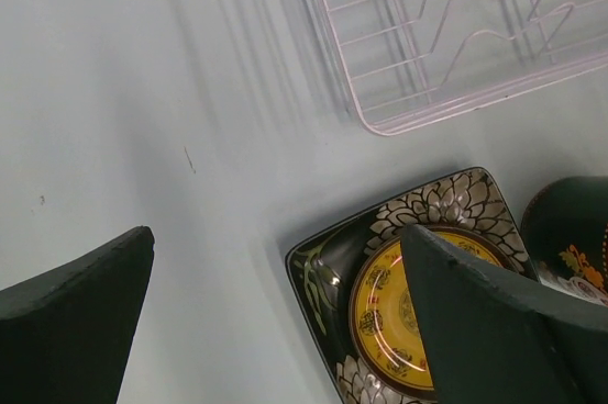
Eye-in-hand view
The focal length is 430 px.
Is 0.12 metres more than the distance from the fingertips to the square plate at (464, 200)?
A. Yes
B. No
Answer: B
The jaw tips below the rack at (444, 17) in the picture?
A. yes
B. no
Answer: A
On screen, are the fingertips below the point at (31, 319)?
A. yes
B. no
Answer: B
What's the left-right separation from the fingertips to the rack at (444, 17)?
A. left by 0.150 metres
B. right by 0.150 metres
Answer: B
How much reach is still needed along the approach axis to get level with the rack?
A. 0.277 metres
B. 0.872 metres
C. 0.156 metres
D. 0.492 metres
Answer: A
